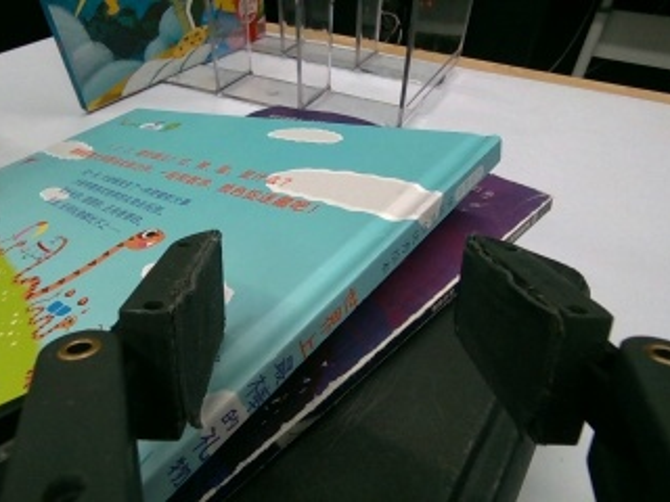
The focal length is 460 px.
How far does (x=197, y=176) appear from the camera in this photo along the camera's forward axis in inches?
7.56

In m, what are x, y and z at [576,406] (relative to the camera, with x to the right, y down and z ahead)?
(0.038, 0.025, 0.074)

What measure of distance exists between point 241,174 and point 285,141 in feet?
0.104

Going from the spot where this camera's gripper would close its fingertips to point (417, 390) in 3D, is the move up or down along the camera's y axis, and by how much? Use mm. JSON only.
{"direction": "down", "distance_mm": 35}

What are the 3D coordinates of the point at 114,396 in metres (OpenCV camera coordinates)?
(-0.028, 0.018, 0.055)

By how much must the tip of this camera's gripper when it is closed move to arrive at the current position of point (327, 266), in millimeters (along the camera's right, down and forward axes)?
(-3, -3, -5)

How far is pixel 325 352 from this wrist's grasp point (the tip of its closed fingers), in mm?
32

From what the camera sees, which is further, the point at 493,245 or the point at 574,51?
the point at 574,51

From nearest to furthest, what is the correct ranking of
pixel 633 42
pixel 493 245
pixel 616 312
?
pixel 493 245 < pixel 616 312 < pixel 633 42

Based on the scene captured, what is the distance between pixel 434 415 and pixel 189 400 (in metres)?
0.081

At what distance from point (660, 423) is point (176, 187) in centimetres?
17.4

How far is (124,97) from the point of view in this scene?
0.368 metres

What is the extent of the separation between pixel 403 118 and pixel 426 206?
0.676ft

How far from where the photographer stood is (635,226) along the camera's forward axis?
10.10 inches

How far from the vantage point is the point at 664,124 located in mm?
345

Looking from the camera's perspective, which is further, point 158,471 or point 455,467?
point 455,467

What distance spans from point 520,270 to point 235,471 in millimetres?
78

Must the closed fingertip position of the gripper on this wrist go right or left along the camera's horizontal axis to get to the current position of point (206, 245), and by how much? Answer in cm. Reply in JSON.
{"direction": "left", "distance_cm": 2.6}

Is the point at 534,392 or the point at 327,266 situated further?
the point at 327,266

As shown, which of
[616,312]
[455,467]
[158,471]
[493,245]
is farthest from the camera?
[616,312]

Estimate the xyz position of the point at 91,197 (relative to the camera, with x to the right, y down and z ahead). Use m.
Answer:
(-0.110, -0.024, 0.197)

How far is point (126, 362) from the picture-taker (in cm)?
6.6

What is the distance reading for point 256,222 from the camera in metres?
0.146

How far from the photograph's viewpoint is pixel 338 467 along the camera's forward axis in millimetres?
118

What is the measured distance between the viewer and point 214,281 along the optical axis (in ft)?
0.284

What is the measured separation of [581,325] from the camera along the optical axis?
0.230 feet

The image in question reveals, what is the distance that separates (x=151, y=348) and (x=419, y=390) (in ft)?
0.298
